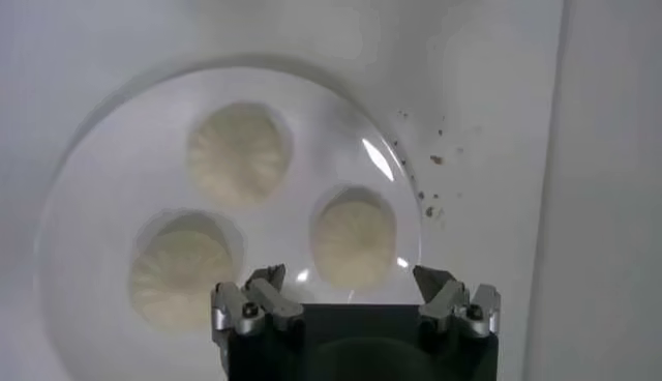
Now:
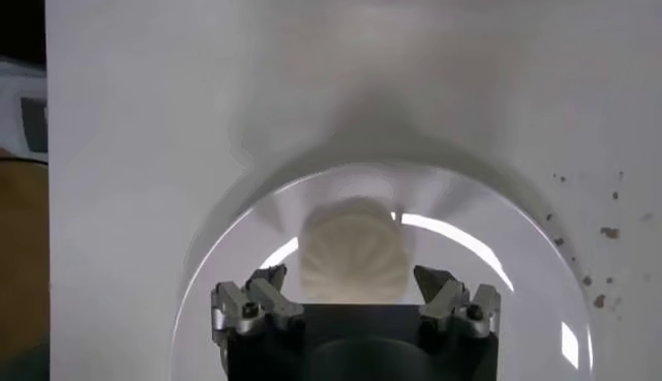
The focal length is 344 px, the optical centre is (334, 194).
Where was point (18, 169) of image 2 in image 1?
out of view
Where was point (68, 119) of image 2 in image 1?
out of view
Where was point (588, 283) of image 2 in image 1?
[421, 197]
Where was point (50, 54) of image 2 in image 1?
out of view
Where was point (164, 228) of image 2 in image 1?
[39, 116]
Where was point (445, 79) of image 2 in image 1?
[321, 23]
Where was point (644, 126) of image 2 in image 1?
[459, 84]
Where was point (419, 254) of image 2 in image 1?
[292, 160]
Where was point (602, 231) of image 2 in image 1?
[431, 158]
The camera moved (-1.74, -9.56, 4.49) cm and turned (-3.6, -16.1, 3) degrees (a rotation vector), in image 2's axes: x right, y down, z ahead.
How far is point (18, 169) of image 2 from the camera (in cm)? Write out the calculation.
Same point in image 1: out of view, so can't triangulate
Depth ~ 102.9 cm
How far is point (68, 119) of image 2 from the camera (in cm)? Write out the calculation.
Same point in image 1: out of view, so can't triangulate
Depth ~ 26.6 cm
